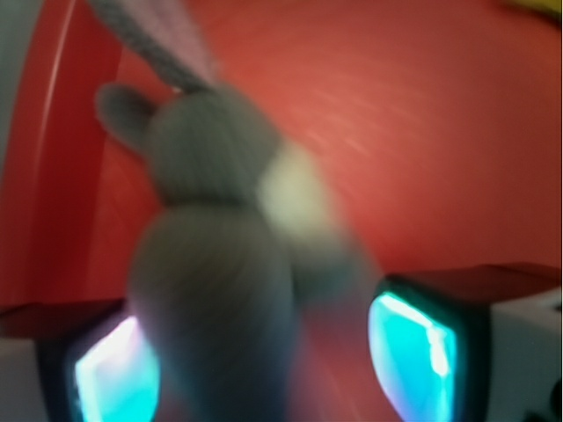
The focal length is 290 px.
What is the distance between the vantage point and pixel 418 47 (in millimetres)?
104

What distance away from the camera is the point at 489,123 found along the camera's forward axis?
0.102 metres

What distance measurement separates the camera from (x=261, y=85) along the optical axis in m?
0.105

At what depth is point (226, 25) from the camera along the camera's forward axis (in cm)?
10.5

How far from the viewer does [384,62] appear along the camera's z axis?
10.4 centimetres

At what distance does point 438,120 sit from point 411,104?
12 millimetres

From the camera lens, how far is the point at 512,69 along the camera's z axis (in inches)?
3.98

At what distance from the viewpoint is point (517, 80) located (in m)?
0.101

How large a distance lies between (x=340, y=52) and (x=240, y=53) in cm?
3.7

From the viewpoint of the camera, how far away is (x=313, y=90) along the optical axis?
0.343 ft

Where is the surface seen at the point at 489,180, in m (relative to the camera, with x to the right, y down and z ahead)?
(0.082, -0.013, 0.101)

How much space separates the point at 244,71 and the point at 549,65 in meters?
0.121

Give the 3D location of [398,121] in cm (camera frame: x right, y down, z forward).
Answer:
(4.8, -3.4, 10.4)

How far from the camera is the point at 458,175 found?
0.102 m

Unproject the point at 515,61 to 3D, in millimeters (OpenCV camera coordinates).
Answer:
(97, -60, 101)

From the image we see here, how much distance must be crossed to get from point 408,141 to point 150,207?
9.6 cm

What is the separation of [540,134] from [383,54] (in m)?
0.068
